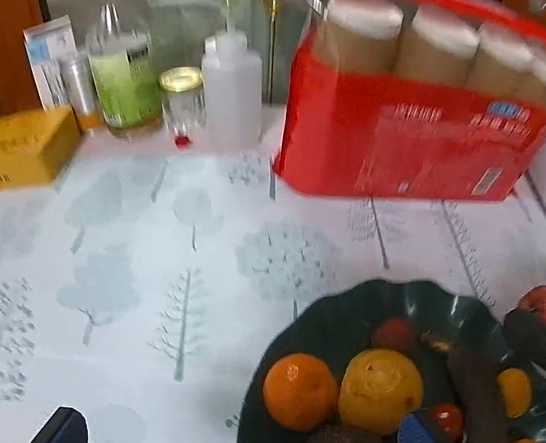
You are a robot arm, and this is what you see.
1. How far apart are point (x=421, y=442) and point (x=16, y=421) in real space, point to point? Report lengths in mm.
roughly 267 mm
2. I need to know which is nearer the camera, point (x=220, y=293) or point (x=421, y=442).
point (x=421, y=442)
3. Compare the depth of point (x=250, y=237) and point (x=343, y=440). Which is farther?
point (x=250, y=237)
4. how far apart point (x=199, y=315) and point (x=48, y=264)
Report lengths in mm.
roughly 154 mm
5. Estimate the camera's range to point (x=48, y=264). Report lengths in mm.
roughly 301 mm
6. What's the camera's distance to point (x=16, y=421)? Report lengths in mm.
roughly 201 mm
